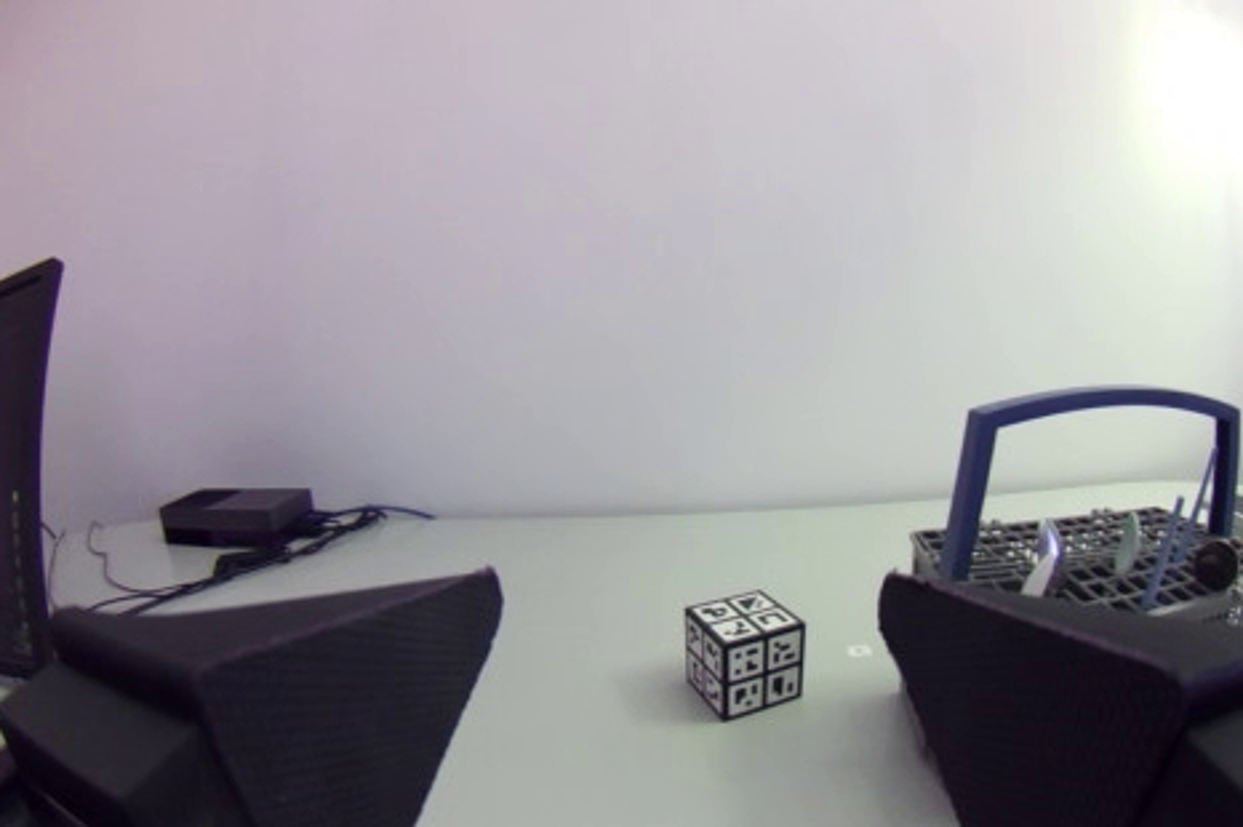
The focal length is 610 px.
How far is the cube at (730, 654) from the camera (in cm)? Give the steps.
Physical size ≈ 7.8 cm
Edges: (686, 654), (804, 654)
Size in pixels = 804 − 686 = 118 px
Depth = focal length × physical size / size in pixels = 610 × 7.8 / 118 = 40.3 cm
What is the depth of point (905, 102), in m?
0.72
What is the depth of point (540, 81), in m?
0.70
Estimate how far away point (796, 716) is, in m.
0.36
